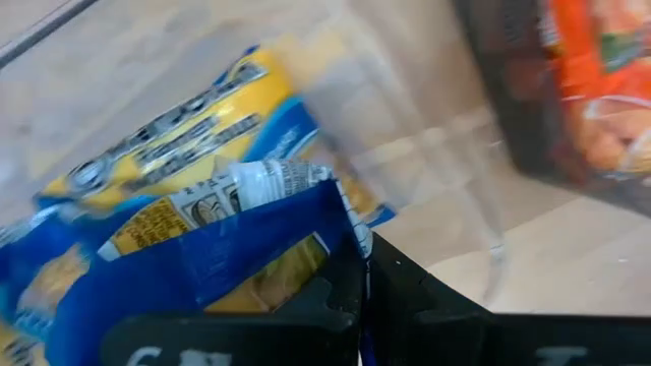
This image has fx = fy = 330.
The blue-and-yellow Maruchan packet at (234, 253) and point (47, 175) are 0.134 meters apart.
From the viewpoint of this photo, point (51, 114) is 0.170 meters away.
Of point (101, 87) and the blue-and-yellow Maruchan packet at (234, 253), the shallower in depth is the blue-and-yellow Maruchan packet at (234, 253).
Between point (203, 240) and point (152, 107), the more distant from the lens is point (152, 107).
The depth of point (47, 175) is 0.174 meters.
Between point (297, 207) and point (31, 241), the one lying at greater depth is point (31, 241).
